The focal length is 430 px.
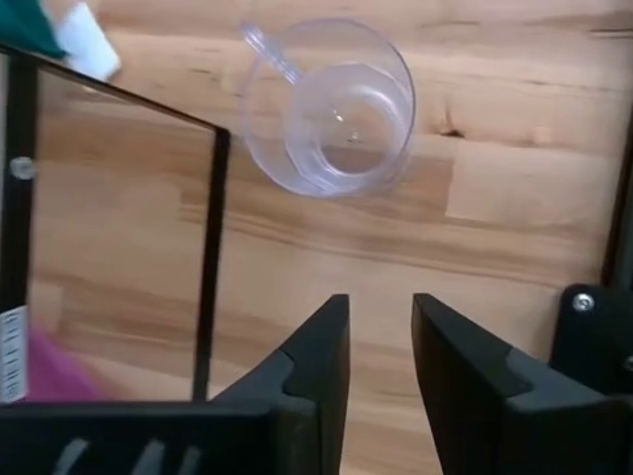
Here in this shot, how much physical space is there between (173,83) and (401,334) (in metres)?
0.217

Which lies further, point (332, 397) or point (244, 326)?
point (244, 326)

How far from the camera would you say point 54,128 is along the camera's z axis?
0.309 metres

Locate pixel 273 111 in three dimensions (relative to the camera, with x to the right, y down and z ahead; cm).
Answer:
(-2.6, -7.8, 26.8)

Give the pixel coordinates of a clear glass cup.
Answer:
[330,107]

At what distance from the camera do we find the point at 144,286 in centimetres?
30.0

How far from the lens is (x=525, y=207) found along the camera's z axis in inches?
9.20

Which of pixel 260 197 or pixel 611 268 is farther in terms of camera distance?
pixel 260 197

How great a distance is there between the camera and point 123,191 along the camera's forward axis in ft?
0.980

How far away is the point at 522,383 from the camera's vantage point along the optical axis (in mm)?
60

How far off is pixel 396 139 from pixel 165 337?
7.95 inches

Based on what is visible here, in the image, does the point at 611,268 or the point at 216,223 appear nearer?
the point at 611,268

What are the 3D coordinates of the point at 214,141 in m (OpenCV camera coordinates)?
(-0.065, -0.062, 0.279)

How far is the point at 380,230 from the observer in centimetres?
25.6

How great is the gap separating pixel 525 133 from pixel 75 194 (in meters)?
0.296

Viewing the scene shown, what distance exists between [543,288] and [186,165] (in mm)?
233

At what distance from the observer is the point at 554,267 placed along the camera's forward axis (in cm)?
23.2

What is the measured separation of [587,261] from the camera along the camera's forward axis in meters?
0.227
